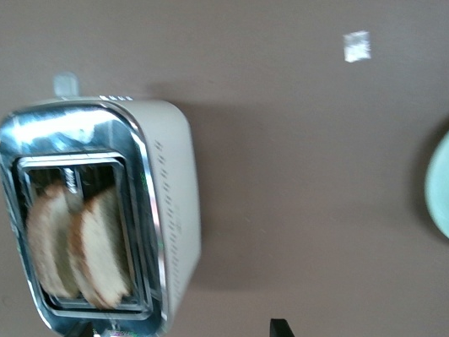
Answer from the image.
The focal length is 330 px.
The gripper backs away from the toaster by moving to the right.
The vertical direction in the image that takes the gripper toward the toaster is up.
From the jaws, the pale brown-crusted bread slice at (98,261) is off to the left as seen in the photo.
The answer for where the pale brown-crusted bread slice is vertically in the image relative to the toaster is down.
